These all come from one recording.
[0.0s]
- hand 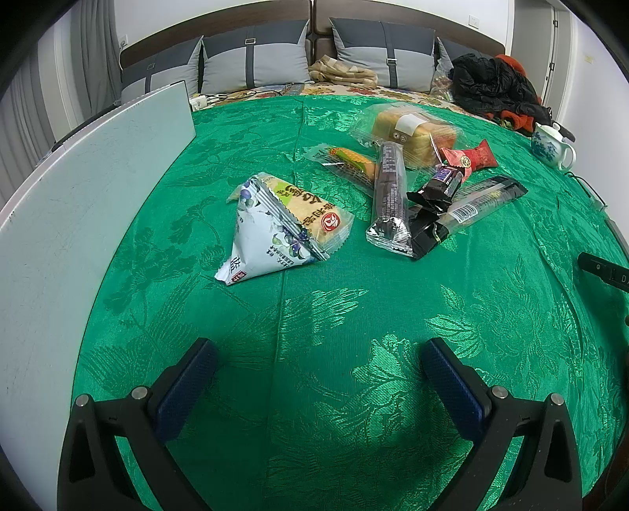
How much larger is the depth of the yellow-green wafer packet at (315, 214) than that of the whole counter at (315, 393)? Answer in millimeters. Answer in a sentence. Measured from the camera, the yellow-green wafer packet at (315, 214) sits behind the whole counter at (315, 393) by 49 millimetres.
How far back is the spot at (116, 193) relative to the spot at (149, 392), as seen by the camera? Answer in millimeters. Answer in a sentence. The depth gap between the spot at (149, 392) and the farther spot at (116, 193) is 84 millimetres.
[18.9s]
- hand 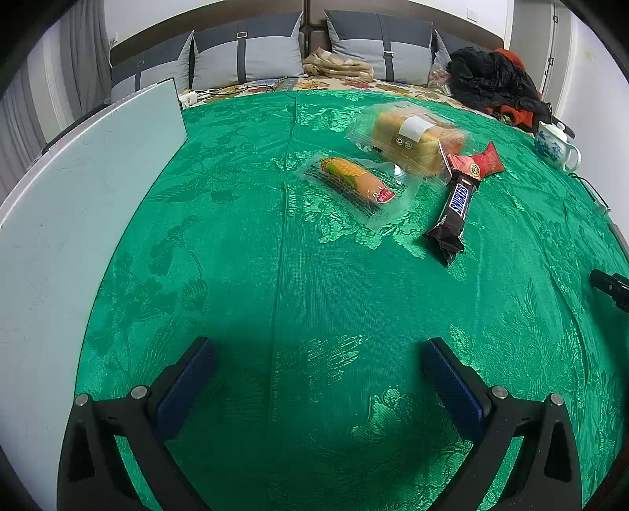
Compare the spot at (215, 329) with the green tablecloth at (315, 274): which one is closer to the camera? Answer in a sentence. Of the two, the spot at (215, 329) and the green tablecloth at (315, 274), the one nearest the camera is the spot at (215, 329).
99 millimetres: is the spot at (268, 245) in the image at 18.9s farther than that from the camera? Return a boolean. True
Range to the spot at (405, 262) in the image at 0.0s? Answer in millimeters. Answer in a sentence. The camera is separated from the spot at (405, 262) in the image at 0.0s by 144 millimetres.
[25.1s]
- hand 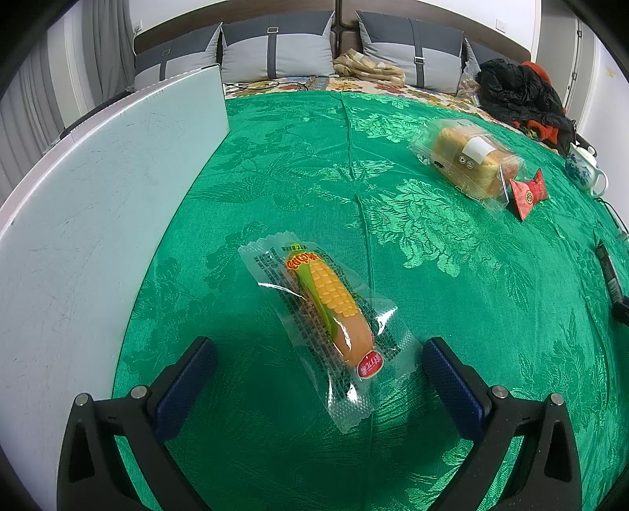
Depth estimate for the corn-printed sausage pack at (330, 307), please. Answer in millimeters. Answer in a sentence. The camera sees the corn-printed sausage pack at (330, 307) at a depth of 100 millimetres.
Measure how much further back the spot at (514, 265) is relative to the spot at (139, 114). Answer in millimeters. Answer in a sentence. Taking the spot at (139, 114) as the reference, the spot at (514, 265) is farther away by 38 millimetres.
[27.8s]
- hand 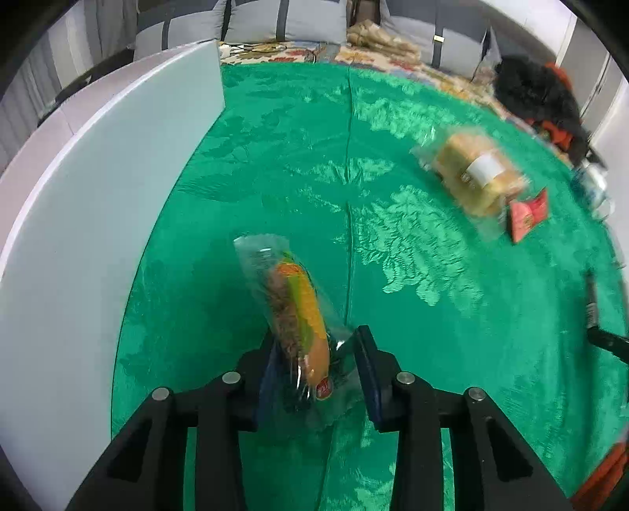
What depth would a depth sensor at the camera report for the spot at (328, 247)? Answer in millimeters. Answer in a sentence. The spot at (328, 247) sits 157 millimetres from the camera.
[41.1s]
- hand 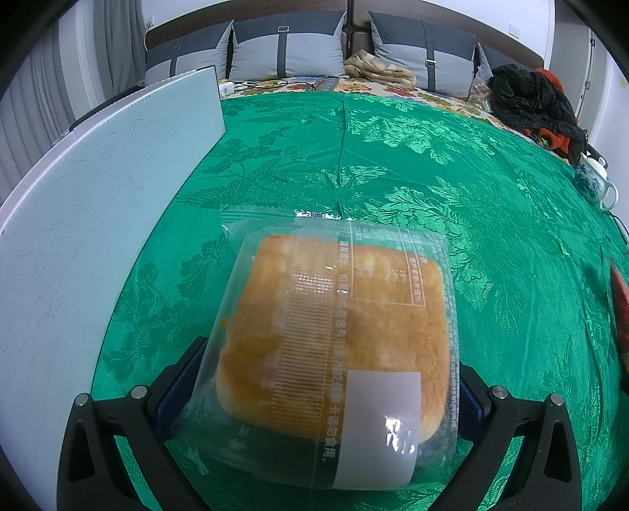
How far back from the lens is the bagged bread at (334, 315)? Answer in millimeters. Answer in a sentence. The bagged bread at (334, 315) appears at a camera distance of 77 millimetres.
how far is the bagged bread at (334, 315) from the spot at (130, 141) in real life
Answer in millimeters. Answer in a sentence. The segment joining the spot at (130, 141) and the bagged bread at (334, 315) has a length of 178 millimetres.
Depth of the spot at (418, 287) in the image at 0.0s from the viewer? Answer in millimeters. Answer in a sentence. Seen from the camera, the spot at (418, 287) in the image at 0.0s lies at a depth of 132 millimetres.
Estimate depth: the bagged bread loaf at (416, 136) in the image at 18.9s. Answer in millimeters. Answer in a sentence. The bagged bread loaf at (416, 136) in the image at 18.9s is at a depth of 164 millimetres.
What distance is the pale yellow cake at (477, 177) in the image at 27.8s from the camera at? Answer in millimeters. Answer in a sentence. The z-distance from the camera to the pale yellow cake at (477, 177) in the image at 27.8s is 148 millimetres.
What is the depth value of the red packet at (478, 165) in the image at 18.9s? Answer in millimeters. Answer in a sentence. The red packet at (478, 165) in the image at 18.9s sits 186 millimetres from the camera.
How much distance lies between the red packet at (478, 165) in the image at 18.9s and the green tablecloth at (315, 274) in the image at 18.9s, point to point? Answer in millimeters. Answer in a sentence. From the red packet at (478, 165) in the image at 18.9s to the green tablecloth at (315, 274) in the image at 18.9s it is 200 millimetres.
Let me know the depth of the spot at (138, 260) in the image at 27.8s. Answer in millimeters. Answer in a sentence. As far as I can tell, the spot at (138, 260) in the image at 27.8s is 141 millimetres from the camera.
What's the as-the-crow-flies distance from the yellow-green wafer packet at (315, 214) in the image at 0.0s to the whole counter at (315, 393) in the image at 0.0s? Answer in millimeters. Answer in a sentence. Going straight from the yellow-green wafer packet at (315, 214) in the image at 0.0s to the whole counter at (315, 393) in the image at 0.0s covers 102 millimetres.
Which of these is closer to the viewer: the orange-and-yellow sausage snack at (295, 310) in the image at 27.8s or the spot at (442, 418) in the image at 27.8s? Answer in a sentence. Checking the orange-and-yellow sausage snack at (295, 310) in the image at 27.8s against the spot at (442, 418) in the image at 27.8s, the one with less depth is the spot at (442, 418) in the image at 27.8s.
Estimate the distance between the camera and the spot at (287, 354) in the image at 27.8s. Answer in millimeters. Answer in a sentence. Looking through the camera, the spot at (287, 354) in the image at 27.8s is about 102 millimetres away.
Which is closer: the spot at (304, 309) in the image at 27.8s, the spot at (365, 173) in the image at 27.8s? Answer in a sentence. The nearer to the camera, of the spot at (304, 309) in the image at 27.8s and the spot at (365, 173) in the image at 27.8s, is the spot at (304, 309) in the image at 27.8s.
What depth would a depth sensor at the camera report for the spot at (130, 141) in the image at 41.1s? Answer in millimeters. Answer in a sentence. From the lens, the spot at (130, 141) in the image at 41.1s is about 115 millimetres away.
